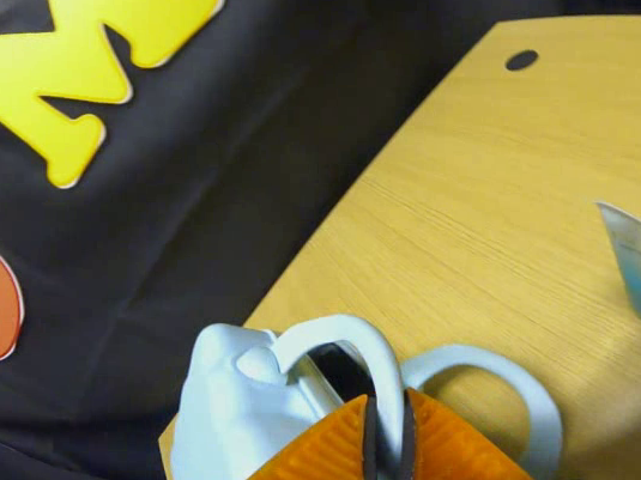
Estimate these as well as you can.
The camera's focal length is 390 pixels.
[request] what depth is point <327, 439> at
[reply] 10.1cm.
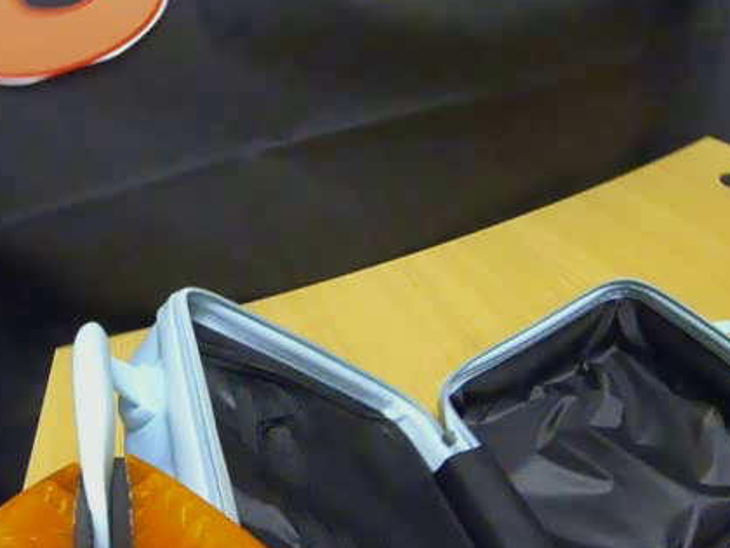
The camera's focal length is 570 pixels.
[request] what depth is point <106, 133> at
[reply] 49.2cm.
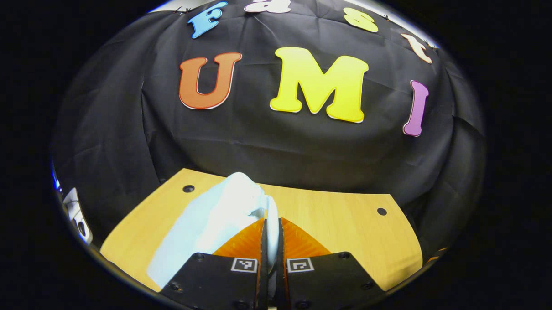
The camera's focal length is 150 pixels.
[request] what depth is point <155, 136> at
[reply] 58.8cm.
